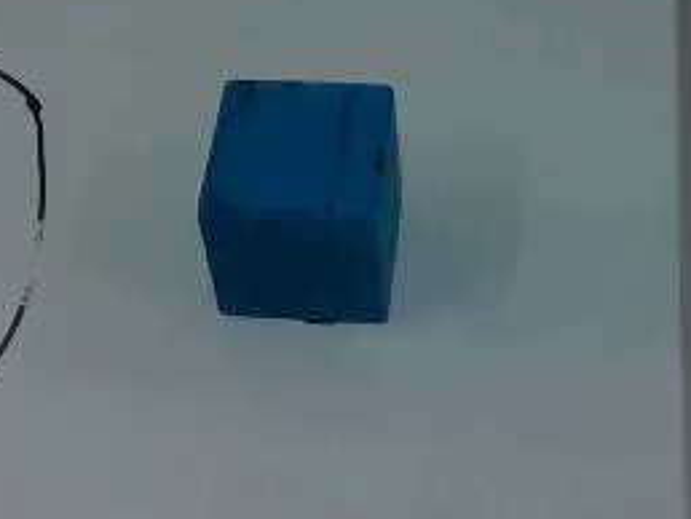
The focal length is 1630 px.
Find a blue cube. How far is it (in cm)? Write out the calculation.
Location: (303, 204)
Edges: (299, 81), (299, 319)
Apparent span = 319 - 81 = 238 px
True span: about 6.8 cm
Distance from the camera = focal length * true span / apparent span = 1630 * 6.8 / 238 = 46.6 cm
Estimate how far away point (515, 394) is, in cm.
45.2
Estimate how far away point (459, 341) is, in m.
0.46
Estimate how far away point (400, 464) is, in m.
0.44
